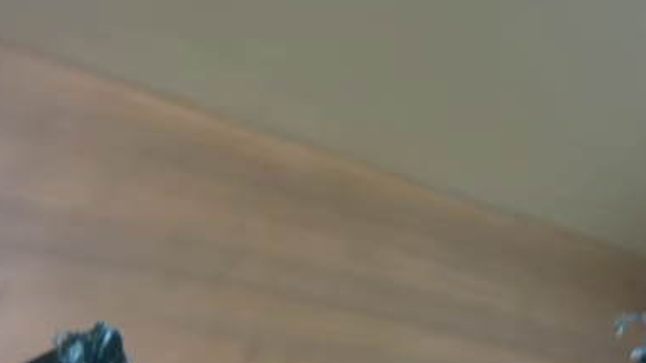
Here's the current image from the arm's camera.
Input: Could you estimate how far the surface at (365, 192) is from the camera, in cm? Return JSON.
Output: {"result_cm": 63.5}
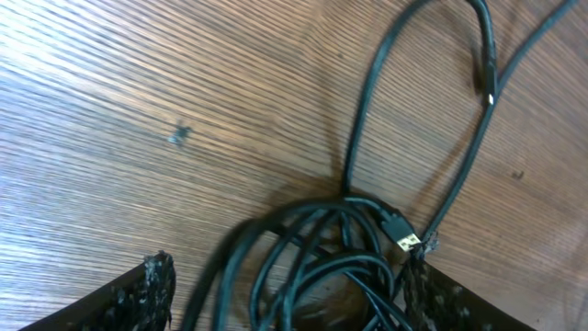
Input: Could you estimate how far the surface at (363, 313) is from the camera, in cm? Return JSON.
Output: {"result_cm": 19.3}
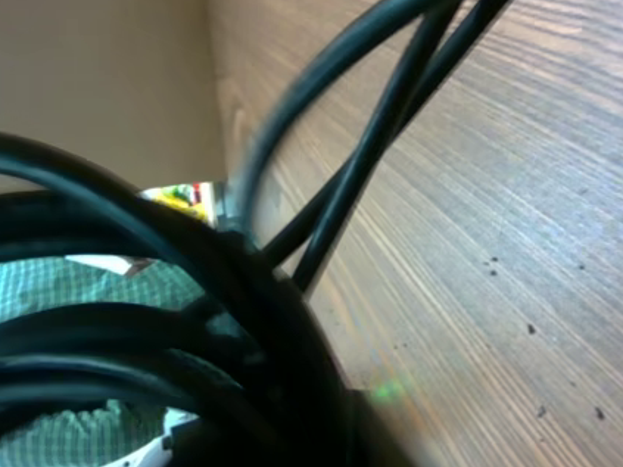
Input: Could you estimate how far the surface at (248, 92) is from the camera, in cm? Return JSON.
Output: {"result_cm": 58.2}
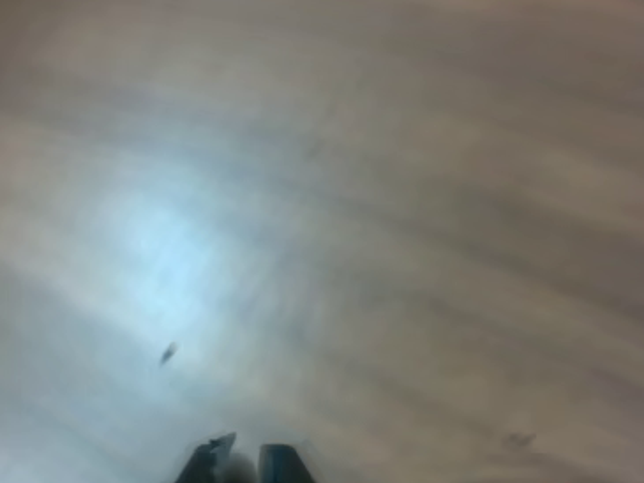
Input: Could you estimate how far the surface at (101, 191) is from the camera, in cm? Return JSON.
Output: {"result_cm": 44.7}
